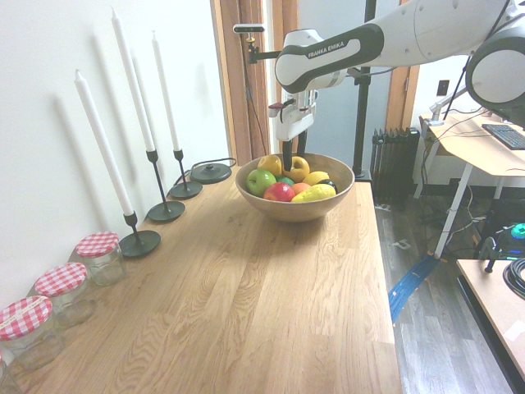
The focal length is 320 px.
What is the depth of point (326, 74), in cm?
64.2
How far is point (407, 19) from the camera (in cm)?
53.3
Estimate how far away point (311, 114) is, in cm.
93.0
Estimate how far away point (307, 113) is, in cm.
90.7
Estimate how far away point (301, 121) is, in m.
0.88
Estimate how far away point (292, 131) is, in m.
0.83
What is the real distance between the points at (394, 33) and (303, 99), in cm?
30.2
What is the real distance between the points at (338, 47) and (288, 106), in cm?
23.3
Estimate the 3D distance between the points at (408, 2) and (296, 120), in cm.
36.4
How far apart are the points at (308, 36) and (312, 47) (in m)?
0.14
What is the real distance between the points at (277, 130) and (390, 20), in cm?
34.7
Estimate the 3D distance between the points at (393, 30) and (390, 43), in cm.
1.9
